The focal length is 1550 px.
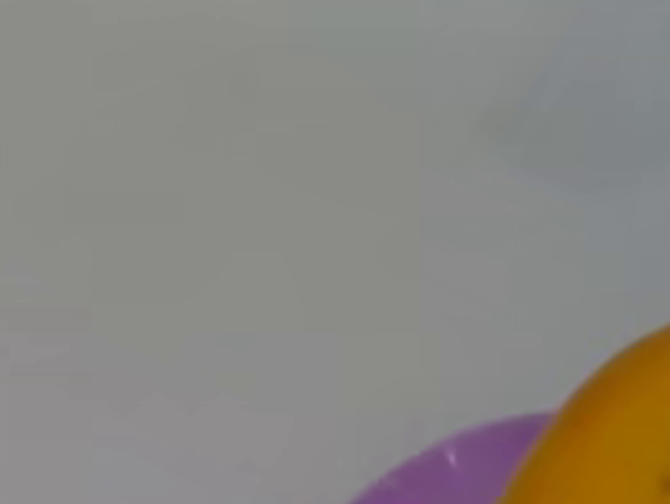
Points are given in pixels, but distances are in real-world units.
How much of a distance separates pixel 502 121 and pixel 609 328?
71 millimetres

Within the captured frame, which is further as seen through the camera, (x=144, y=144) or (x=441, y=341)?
(x=144, y=144)

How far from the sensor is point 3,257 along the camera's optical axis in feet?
1.444

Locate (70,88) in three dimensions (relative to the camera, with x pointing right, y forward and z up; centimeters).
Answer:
(-8.0, 47.2, 5.0)

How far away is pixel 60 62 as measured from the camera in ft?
1.578

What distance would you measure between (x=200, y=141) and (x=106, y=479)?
0.104 meters

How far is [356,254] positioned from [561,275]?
54mm

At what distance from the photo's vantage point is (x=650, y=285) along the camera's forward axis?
0.344 m

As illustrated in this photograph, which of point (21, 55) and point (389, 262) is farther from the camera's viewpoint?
point (21, 55)

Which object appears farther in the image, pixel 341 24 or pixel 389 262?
pixel 341 24

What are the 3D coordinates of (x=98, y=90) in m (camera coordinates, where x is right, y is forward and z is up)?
(-0.071, 0.465, 0.048)

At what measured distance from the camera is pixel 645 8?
39.1 centimetres

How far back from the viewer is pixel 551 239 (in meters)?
0.363

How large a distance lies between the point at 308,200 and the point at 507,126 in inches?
2.13

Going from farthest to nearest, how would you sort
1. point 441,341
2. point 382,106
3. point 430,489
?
1. point 382,106
2. point 441,341
3. point 430,489

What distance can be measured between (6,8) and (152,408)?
0.184 meters

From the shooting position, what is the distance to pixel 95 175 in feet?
1.453

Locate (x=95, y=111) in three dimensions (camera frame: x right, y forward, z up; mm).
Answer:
(-71, 460, 42)

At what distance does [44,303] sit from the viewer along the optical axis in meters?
0.422

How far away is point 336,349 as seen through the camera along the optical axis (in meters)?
0.370

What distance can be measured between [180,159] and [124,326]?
0.054 metres

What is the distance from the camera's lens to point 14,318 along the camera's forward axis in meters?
0.424

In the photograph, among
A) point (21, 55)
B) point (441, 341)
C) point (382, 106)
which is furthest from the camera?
point (21, 55)
